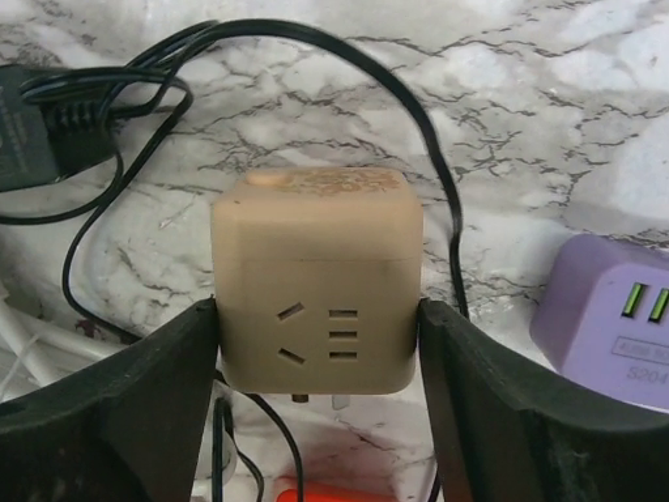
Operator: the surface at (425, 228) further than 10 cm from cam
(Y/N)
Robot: Y.
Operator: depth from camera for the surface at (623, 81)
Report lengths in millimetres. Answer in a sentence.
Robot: The surface at (623, 81) appears at a camera distance of 171 mm.
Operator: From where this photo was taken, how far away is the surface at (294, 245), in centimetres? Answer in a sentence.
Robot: The range from the camera to the surface at (294, 245) is 12.6 cm.
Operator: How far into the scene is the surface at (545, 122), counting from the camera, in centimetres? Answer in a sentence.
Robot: From the lens, the surface at (545, 122) is about 17.6 cm away.
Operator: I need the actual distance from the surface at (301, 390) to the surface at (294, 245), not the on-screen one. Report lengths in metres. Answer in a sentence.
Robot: The Euclidean distance from the surface at (301, 390) to the surface at (294, 245) measures 0.042 m.
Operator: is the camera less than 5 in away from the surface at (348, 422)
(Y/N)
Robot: N.
